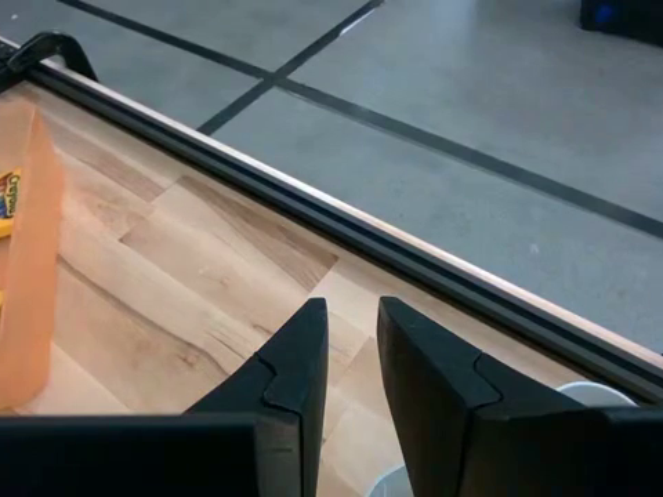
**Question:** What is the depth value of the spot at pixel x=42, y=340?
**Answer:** 29.9 centimeters

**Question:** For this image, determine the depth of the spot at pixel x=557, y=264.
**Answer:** 136.5 centimeters

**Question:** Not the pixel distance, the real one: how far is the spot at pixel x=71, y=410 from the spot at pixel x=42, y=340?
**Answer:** 5.3 centimeters

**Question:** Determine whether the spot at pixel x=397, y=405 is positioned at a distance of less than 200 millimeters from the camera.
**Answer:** yes

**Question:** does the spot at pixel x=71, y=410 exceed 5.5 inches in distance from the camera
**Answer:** yes

